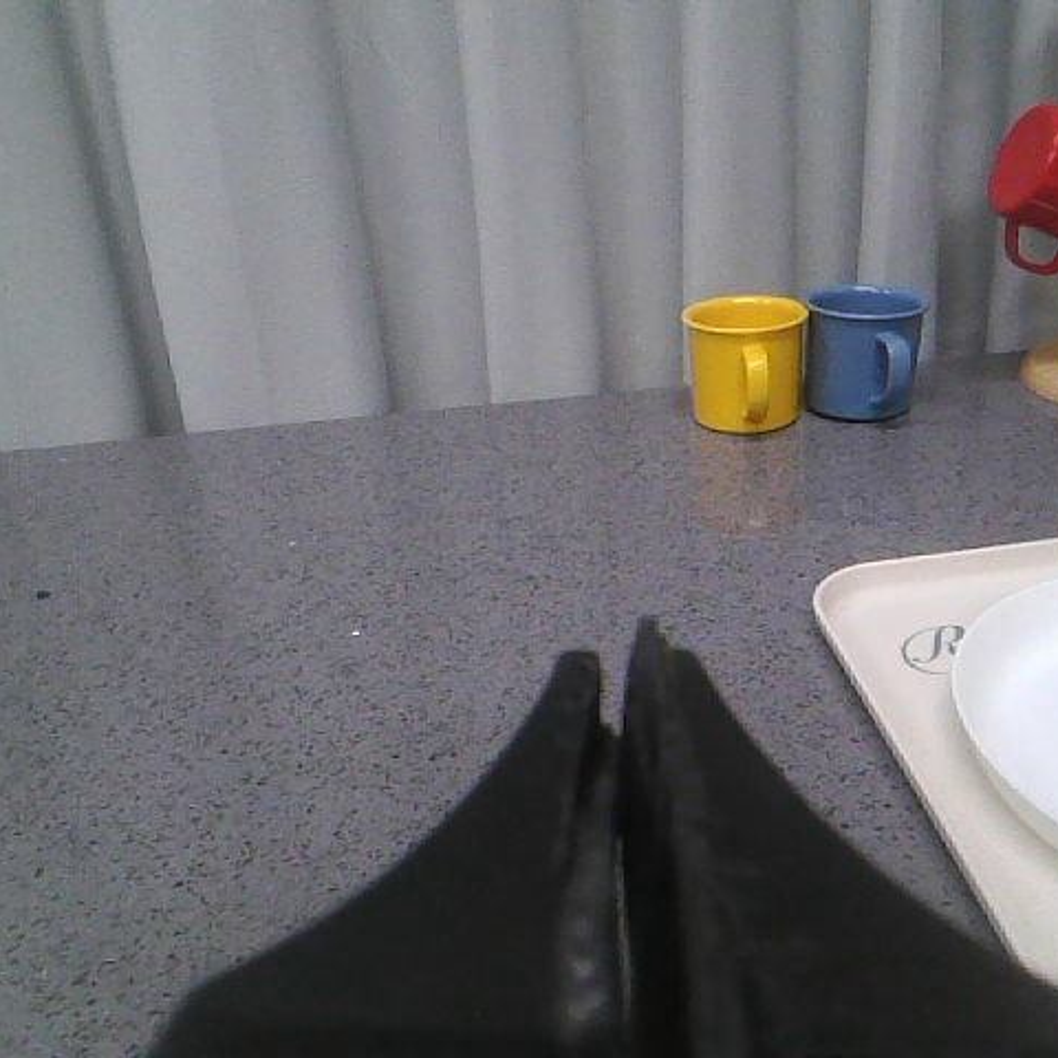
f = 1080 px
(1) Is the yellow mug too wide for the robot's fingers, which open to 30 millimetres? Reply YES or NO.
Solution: YES
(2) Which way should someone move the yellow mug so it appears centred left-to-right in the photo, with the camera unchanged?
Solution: left
